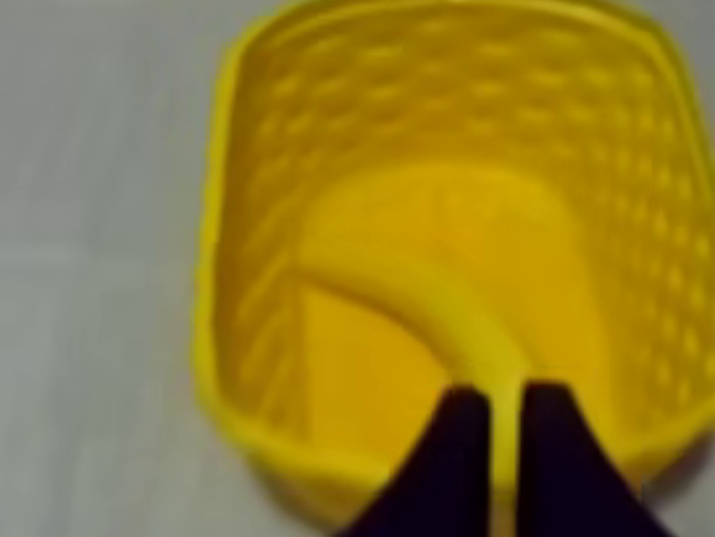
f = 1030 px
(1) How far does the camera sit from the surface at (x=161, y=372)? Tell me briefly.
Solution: 0.423 meters, roughly.
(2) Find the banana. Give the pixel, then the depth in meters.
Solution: (x=432, y=314), 0.424 meters
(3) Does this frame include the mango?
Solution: no
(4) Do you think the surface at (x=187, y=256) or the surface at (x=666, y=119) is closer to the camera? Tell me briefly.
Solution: It's the surface at (x=666, y=119).
